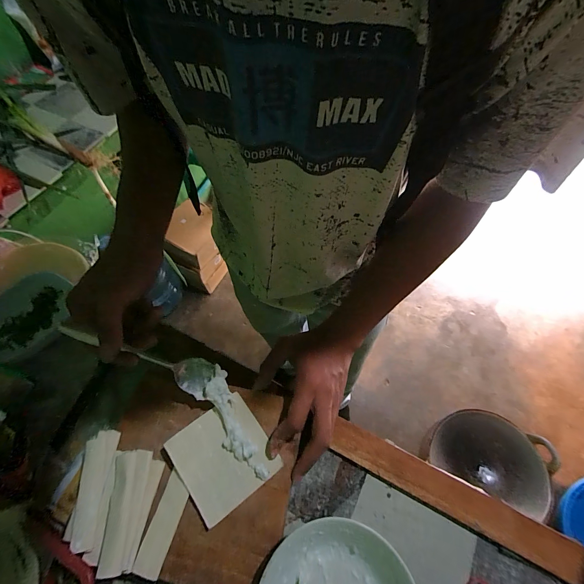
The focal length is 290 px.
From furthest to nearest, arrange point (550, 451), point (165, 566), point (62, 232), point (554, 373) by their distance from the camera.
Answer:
point (554, 373) > point (550, 451) > point (62, 232) > point (165, 566)

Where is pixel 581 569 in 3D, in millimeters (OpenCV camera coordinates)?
(298, 285, 300)

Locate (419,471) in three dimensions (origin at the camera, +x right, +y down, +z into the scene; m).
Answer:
(0.149, 0.211, 0.342)

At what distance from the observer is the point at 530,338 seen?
1260 millimetres

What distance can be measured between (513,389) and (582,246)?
1083 mm

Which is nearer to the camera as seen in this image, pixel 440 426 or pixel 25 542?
pixel 25 542

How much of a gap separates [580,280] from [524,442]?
3.077ft

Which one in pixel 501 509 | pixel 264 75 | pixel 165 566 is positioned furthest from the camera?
pixel 501 509

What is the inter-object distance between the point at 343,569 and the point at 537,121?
1.462 ft

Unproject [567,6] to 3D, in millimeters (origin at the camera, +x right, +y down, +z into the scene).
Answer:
(142, -147, 151)

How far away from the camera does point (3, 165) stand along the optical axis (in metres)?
0.608

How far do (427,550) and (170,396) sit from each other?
338 mm

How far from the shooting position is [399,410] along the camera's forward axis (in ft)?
3.817

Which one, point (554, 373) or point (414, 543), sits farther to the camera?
point (554, 373)

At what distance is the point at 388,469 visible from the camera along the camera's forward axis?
346mm

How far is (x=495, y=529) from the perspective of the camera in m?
0.319

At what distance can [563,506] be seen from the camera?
0.973 meters

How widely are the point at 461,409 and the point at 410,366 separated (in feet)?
0.779

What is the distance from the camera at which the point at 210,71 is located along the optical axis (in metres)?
0.196

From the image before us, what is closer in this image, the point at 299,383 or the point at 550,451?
the point at 299,383

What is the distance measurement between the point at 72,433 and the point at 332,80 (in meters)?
0.466

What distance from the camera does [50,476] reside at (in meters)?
0.337

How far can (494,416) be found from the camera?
3.653 feet
